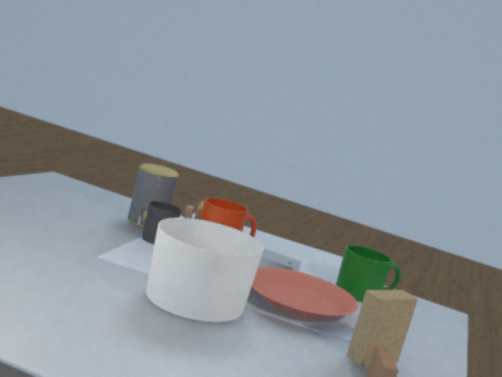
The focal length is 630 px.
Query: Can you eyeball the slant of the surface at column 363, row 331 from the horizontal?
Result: 90 degrees.
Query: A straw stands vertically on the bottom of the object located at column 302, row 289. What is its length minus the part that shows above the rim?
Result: 2 cm.
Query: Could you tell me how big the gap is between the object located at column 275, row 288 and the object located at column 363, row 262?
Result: 3 cm.
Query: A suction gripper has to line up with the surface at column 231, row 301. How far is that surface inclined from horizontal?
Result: 87 degrees.
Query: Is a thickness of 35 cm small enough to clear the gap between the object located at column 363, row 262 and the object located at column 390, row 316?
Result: No.
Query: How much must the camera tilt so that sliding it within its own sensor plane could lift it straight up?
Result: 10 degrees.
